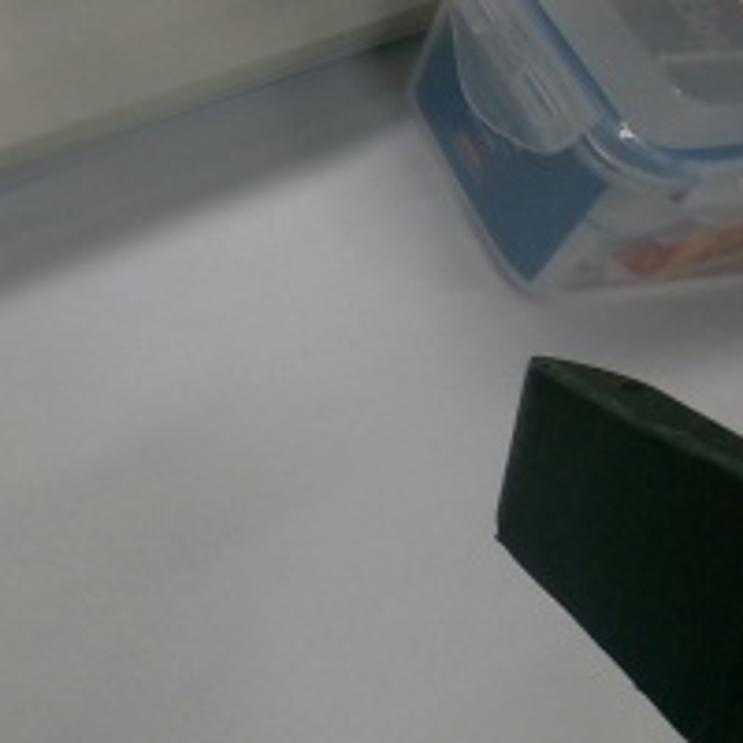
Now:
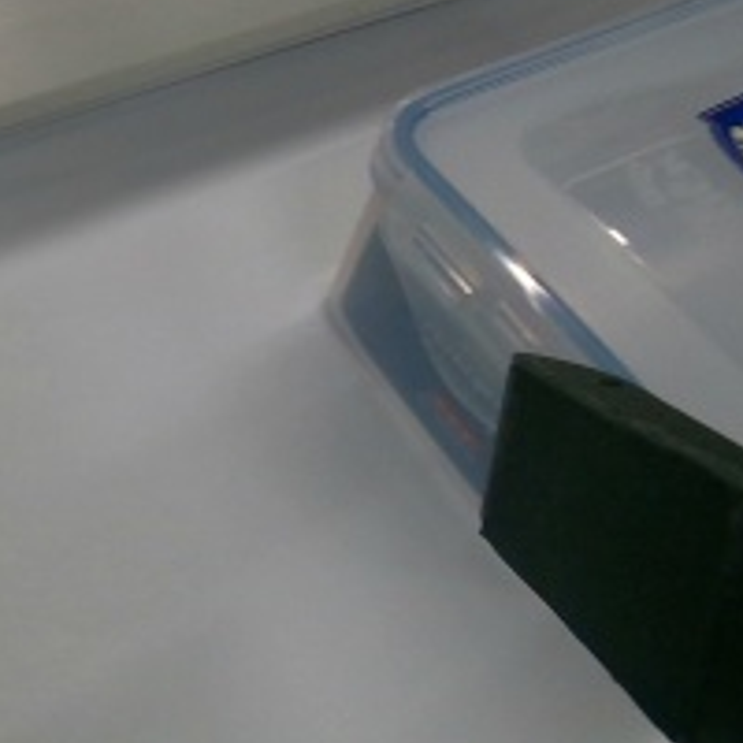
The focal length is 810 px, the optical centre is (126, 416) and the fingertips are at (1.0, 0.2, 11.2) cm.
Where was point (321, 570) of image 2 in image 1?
[334, 577]
